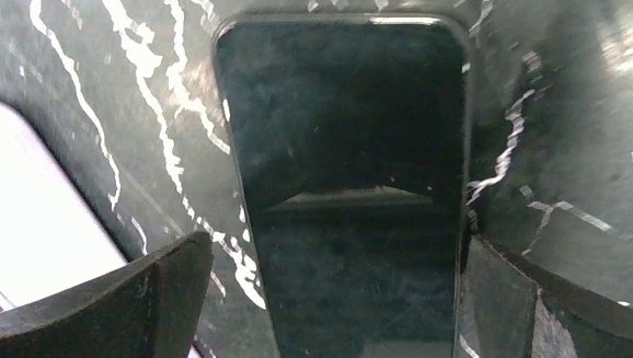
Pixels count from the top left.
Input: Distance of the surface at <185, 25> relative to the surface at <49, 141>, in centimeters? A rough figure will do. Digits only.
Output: 8
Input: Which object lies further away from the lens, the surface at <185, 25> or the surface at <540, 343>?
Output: surface at <185, 25>
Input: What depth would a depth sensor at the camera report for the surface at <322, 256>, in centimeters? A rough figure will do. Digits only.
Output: 16
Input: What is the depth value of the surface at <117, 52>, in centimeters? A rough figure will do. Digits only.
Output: 15
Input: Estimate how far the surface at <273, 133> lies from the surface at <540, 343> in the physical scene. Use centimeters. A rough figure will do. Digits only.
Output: 9
